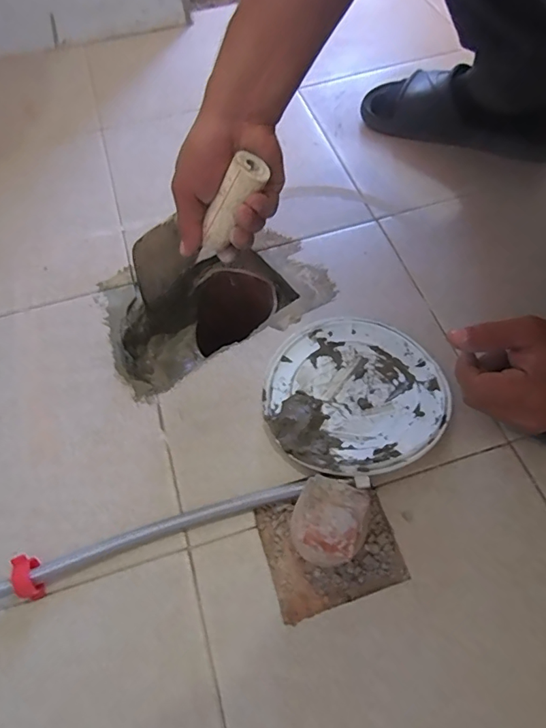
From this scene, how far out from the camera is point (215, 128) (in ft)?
1.180

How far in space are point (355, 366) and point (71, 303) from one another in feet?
1.058

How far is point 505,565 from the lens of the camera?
36.6 centimetres

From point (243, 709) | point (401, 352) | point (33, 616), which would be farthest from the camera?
point (401, 352)

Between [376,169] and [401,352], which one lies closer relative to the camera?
[401,352]

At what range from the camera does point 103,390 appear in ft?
1.494

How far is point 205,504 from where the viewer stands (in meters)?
0.398

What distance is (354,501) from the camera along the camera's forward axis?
335 millimetres

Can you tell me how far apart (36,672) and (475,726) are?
314 mm

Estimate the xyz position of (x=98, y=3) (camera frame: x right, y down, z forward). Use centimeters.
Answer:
(-29.1, -60.2, 76.3)

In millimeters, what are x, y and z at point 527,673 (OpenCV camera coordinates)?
(181, 220, 326)

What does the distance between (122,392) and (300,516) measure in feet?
0.732

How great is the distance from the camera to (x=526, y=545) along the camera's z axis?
372 mm

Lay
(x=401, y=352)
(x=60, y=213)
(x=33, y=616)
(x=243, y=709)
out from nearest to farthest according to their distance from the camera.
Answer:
(x=243, y=709)
(x=33, y=616)
(x=401, y=352)
(x=60, y=213)

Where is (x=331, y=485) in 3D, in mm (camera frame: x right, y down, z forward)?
(43, 90, 340)

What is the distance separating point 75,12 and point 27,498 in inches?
31.38

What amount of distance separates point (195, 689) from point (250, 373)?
0.854 feet

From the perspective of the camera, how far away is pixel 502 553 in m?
0.371

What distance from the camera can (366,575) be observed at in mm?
371

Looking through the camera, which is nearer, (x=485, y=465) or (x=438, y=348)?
(x=485, y=465)

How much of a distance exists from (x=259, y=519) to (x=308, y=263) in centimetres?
28.9

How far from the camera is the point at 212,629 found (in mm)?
348
